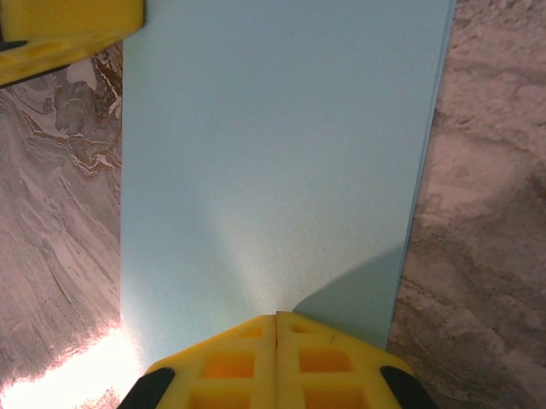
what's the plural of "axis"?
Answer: The plural of "axis" is "axes".
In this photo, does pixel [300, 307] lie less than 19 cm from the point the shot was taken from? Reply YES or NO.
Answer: YES.
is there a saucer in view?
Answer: No, no saucer here.
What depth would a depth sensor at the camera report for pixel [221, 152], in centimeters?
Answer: 9.5 cm.
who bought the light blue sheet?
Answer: Can't tell from the photo who bought it.
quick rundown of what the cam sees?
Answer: A light blue paper-like sheet lies on a marbled surface, with yellow gripper fingers at the bottom, part of a yellow and black object at the top left and bright glare at the lower left.
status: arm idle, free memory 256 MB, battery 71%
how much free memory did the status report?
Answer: 256 MB
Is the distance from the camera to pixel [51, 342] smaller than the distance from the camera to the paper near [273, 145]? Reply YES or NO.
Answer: NO.
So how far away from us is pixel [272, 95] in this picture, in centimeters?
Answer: 8.3 cm.
